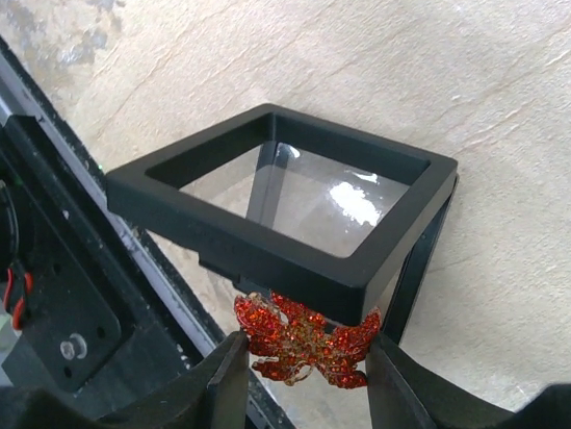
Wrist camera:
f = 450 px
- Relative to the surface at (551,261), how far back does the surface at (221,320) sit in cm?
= 7.0
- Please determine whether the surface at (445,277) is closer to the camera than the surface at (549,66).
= No.
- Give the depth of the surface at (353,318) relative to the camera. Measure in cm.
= 8.2
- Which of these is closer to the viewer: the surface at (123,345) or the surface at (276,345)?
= surface at (276,345)
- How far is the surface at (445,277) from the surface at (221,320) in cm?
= 10.2
